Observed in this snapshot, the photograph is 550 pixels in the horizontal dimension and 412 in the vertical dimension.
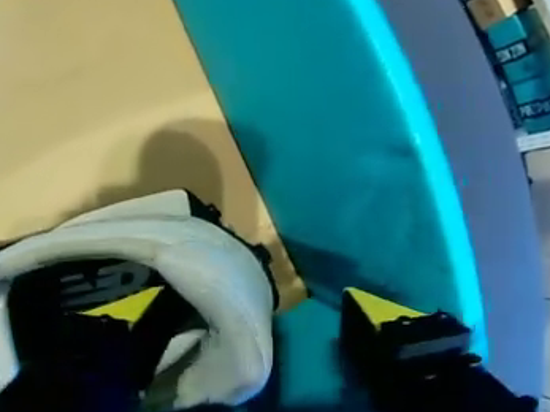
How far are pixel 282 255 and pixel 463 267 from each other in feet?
0.45

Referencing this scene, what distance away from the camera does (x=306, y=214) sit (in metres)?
0.16

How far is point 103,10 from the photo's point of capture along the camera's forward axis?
0.17m

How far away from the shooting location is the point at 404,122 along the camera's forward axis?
0.08 metres

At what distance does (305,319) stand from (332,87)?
5.62 inches

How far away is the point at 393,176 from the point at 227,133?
0.13 metres

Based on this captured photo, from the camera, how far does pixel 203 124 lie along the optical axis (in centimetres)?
19.3

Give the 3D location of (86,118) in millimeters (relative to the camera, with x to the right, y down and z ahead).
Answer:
(-110, -49, 168)

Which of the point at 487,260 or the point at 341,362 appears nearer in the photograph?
the point at 341,362

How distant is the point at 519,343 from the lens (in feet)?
1.10

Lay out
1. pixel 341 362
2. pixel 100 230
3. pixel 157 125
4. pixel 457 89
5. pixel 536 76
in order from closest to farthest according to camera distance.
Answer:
1. pixel 100 230
2. pixel 341 362
3. pixel 157 125
4. pixel 457 89
5. pixel 536 76

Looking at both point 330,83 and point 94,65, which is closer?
point 330,83

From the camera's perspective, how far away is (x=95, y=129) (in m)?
0.17

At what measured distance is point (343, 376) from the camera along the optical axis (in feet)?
0.45

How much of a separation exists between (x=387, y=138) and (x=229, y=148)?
12.8 cm

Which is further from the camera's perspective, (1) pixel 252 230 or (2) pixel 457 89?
(2) pixel 457 89

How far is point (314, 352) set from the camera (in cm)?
16.3

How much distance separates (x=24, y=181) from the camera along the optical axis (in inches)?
6.12

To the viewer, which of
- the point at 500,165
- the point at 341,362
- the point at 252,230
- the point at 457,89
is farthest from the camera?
the point at 500,165

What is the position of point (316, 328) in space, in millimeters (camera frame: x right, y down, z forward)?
(24, 71, 182)

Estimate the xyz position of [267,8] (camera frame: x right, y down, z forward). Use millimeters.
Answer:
(-2, -70, 104)

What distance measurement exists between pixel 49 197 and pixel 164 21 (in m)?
0.13

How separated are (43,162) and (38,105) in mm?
35
